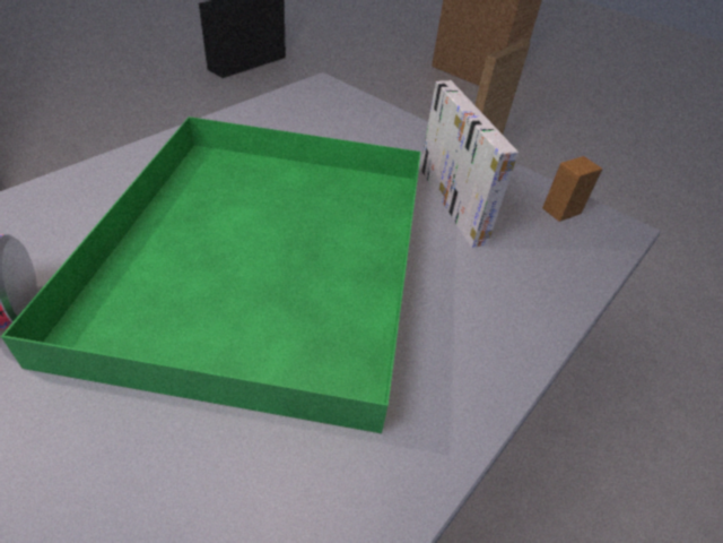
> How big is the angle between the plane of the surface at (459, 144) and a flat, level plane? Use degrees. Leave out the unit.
90
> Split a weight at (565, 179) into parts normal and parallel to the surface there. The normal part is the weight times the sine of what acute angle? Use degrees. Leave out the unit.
0
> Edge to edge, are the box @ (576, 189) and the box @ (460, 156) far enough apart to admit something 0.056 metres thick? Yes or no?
Yes
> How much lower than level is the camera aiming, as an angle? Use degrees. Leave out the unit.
44
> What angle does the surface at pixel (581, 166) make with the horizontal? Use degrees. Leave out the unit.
0
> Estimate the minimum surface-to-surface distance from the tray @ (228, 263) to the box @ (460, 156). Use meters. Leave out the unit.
0.015
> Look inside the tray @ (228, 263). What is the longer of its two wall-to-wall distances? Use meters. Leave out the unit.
0.388
